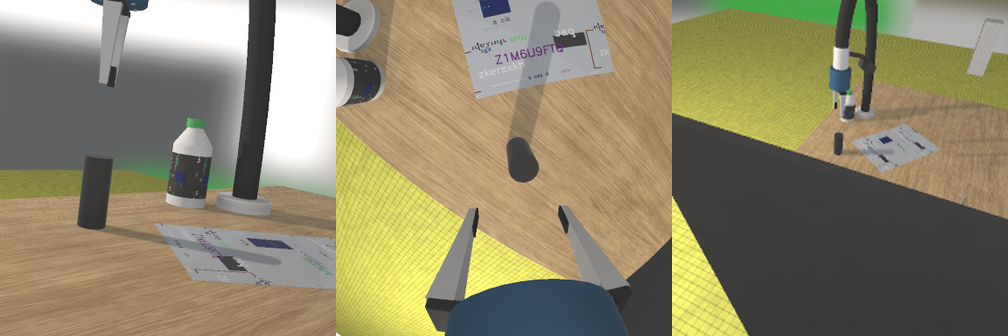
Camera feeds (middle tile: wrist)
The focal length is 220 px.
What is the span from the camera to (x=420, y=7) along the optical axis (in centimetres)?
23.5

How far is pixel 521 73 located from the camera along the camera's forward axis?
277 mm

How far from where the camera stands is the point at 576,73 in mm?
277

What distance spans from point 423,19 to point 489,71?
128 mm

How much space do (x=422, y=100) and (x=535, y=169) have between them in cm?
18.8

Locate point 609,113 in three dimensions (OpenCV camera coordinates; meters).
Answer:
(0.161, -0.082, 0.298)

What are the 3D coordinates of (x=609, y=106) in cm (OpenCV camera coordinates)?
(16.1, -9.2, 29.4)

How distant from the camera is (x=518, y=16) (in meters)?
0.247

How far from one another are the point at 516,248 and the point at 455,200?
0.475 feet

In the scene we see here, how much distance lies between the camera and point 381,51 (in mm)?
256

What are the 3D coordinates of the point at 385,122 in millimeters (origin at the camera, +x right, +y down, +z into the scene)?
(-183, -68, 296)

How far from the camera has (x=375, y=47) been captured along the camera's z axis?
0.830 feet

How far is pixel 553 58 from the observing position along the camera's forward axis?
0.269m

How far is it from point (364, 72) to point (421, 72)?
82 mm

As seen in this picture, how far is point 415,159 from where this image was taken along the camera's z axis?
1.046 feet

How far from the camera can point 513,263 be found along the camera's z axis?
138.7cm
